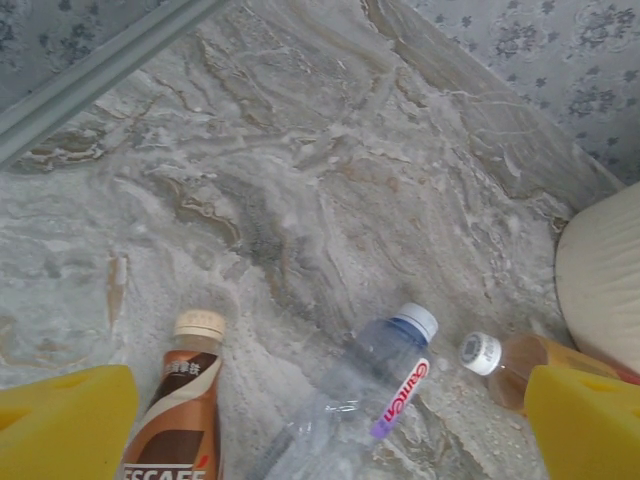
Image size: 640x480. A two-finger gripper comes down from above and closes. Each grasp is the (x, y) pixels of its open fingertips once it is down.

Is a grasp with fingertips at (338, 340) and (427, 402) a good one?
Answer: Yes

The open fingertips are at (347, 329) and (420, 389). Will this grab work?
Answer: Yes

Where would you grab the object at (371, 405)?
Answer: [[339, 337], [430, 390]]

